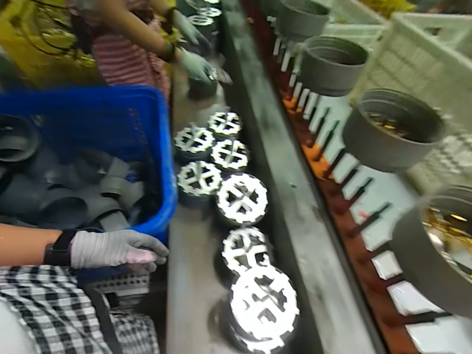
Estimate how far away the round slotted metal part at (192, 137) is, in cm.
80.2
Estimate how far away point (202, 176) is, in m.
0.696
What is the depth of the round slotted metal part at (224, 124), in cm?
86.3
